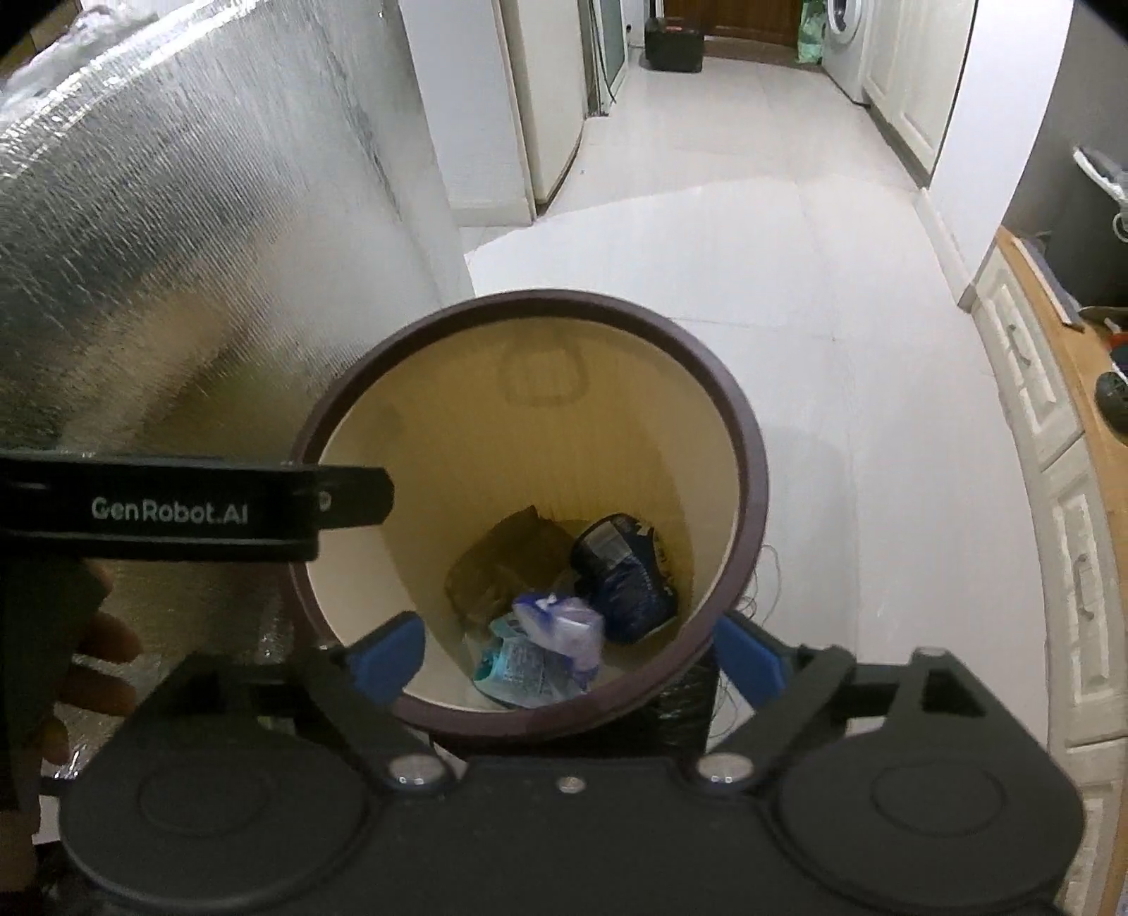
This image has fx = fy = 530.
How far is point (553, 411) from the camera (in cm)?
37.2
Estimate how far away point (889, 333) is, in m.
0.921
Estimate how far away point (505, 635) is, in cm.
40.9
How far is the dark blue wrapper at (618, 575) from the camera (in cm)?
45.1
